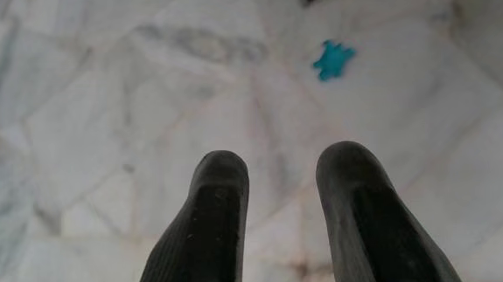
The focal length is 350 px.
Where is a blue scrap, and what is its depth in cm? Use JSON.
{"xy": [334, 58], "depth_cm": 78.2}
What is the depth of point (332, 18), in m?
0.817
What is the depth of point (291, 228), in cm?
69.5
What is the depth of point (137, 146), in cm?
84.8
